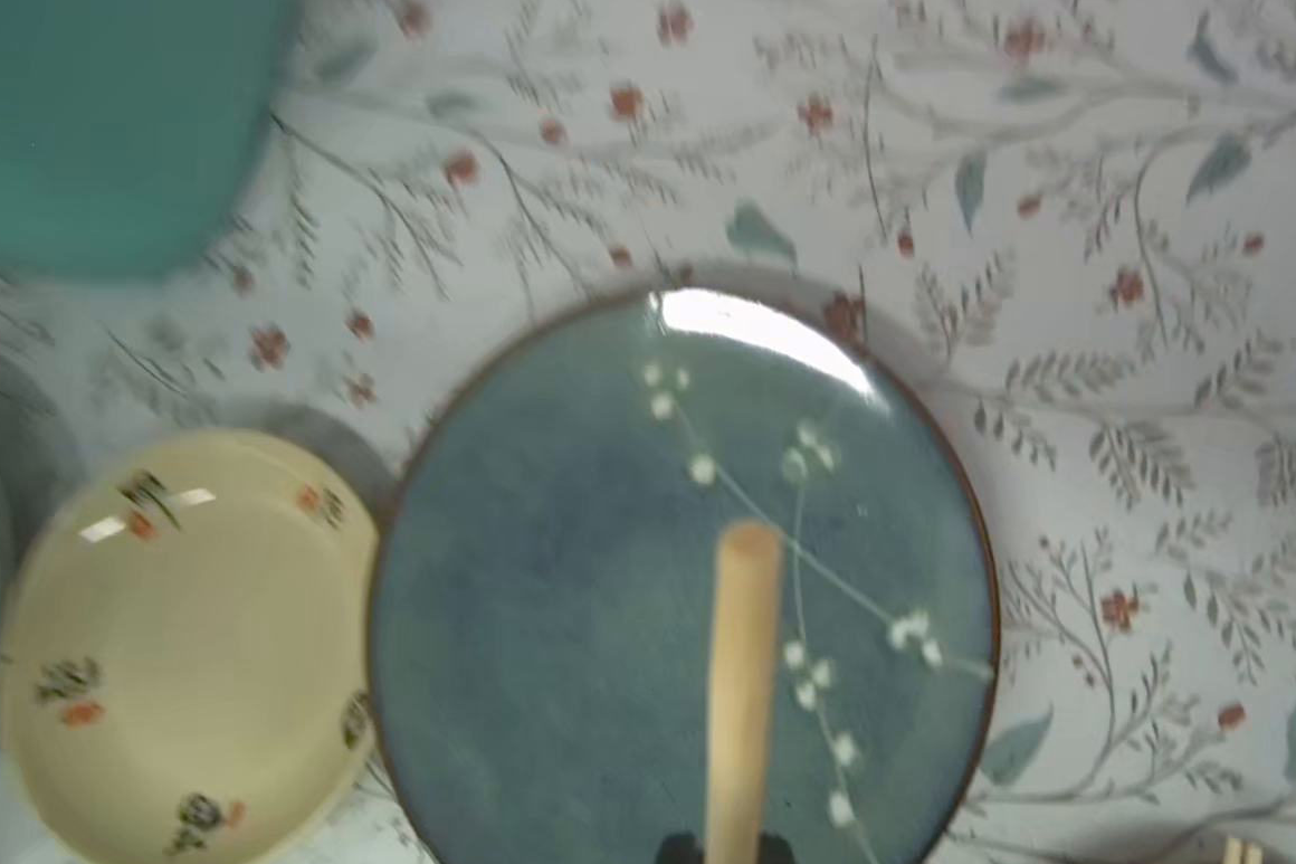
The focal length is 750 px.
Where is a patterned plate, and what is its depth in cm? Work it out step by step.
Location: (678, 412)
Edge pixels: (374, 671), (994, 578)
Size in pixels = √((994 - 374)² + (671 - 578)²) = 627 px
Physical size ≈ 21.4 cm
Depth = focal length · physical size / size in pixels = 750 · 21.4 / 627 = 25.6 cm
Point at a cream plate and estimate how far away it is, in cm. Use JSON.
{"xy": [179, 664], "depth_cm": 28.8}
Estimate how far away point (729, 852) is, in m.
0.081
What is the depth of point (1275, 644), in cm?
26.5
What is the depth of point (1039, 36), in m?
0.315
